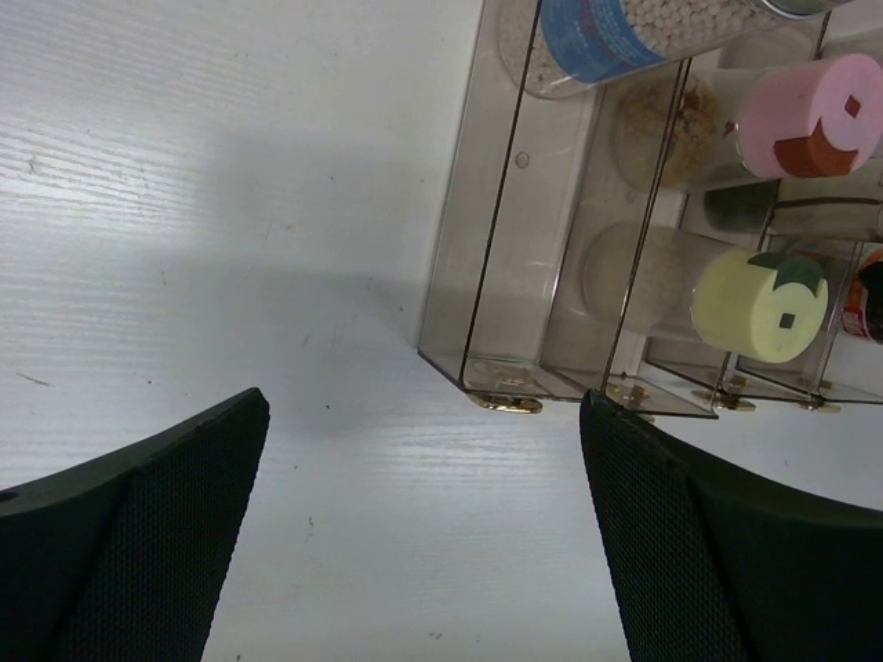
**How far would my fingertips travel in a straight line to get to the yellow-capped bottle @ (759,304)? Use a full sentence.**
The distance separating the yellow-capped bottle @ (759,304) from the fingertips is 16.0 cm.

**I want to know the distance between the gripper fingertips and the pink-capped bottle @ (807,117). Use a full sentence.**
The distance from the fingertips to the pink-capped bottle @ (807,117) is 19.1 cm.

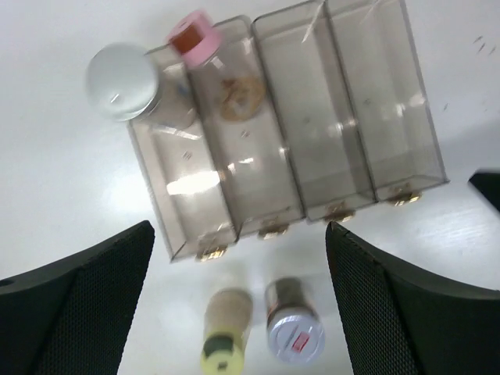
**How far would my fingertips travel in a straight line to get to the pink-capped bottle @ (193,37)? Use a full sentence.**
The distance separating the pink-capped bottle @ (193,37) from the fingertips is 21.1 cm.

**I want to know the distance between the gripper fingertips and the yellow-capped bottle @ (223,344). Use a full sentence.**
The distance from the fingertips to the yellow-capped bottle @ (223,344) is 22.3 cm.

